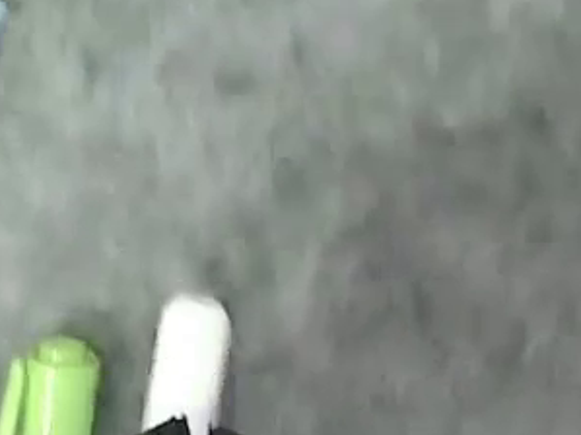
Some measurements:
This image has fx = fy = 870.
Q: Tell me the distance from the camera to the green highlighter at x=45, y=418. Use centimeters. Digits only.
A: 14.1
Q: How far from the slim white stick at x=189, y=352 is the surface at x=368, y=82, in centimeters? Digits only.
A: 5.3
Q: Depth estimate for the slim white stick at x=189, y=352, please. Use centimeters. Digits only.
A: 14.4
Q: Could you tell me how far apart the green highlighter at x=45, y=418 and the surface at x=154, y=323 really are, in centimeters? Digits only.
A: 2.4
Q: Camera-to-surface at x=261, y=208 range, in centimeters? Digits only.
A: 14.7
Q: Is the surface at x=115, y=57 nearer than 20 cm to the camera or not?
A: yes
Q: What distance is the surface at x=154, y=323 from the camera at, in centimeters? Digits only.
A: 15.0
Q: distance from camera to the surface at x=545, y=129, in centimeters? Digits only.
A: 14.8
